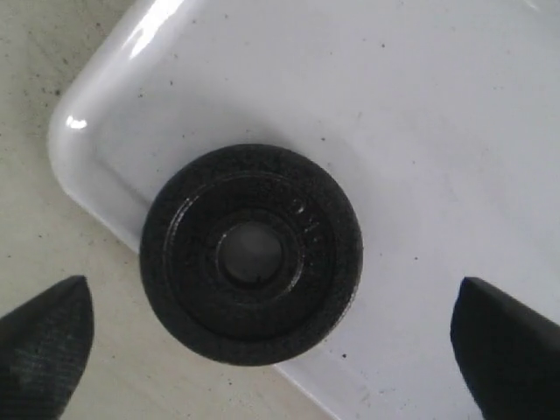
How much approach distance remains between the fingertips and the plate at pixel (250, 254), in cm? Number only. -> 6.9
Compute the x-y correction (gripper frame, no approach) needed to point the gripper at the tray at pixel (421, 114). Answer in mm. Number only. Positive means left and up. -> -64, 38
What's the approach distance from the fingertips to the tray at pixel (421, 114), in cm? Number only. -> 8.7
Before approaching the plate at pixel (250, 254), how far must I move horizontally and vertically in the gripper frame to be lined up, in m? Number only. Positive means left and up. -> 0.011, -0.021
